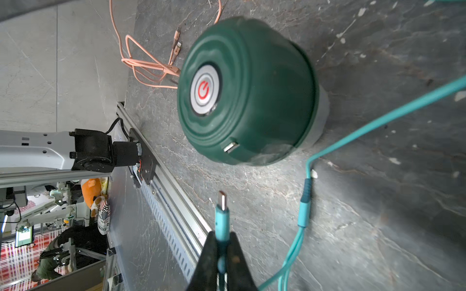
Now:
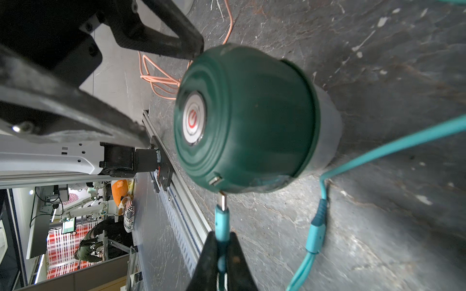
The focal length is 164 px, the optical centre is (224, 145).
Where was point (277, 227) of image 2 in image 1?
[269, 203]
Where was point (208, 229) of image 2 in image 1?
[199, 217]
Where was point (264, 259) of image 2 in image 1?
[257, 235]
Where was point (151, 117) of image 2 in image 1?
[128, 109]
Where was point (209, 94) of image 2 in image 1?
[226, 63]
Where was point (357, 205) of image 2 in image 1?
[342, 172]
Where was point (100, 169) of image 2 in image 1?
[72, 160]
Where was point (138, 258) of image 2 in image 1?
[117, 259]
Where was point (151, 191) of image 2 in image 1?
[130, 187]
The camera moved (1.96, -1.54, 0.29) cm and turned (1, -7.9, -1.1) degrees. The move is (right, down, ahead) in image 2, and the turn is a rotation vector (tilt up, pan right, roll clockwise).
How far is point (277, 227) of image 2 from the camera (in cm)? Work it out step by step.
In image 1: (269, 203)
Lens distortion: small, but non-square pixels can throw off triangulation
Estimated depth ≈ 17.7 cm
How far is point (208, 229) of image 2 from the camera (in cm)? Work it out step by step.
In image 1: (199, 217)
Lens distortion: small, but non-square pixels can throw off triangulation
Estimated depth ≈ 28.4 cm
